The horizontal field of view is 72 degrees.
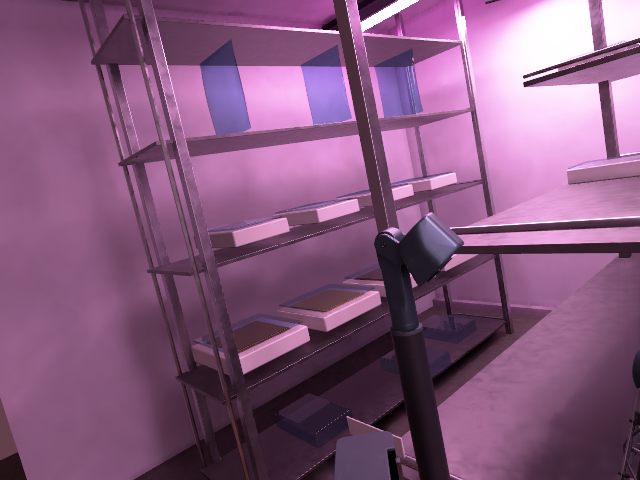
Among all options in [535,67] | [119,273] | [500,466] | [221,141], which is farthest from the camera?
[535,67]

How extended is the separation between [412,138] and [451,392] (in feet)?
8.647

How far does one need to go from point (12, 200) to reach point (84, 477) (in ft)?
5.465

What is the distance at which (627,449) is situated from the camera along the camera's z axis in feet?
2.177

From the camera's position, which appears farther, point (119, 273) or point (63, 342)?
point (119, 273)

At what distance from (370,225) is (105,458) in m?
2.800

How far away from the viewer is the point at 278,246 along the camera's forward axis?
7.369ft

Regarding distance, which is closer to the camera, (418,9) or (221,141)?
(221,141)

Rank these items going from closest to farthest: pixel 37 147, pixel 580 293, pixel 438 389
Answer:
1. pixel 580 293
2. pixel 37 147
3. pixel 438 389

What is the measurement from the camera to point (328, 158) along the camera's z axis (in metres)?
3.924

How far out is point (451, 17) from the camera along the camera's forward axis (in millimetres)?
3966

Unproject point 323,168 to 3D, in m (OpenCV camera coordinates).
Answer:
(0.031, -0.632, 3.882)

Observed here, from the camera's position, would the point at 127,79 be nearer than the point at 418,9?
Yes

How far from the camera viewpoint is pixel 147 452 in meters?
2.843

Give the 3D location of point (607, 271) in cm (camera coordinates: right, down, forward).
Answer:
(170.6, 18.7, 260.6)

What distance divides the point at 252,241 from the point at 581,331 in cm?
155.9

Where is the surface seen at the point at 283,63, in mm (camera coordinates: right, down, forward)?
(-243, -1177, 2927)

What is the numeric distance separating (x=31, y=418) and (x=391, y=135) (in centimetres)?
372.2

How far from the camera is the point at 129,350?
279.2 cm

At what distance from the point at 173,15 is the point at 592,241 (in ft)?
9.894

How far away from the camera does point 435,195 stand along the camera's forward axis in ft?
10.357

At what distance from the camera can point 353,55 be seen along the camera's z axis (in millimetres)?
1270

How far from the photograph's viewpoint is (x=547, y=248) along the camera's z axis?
3.918ft
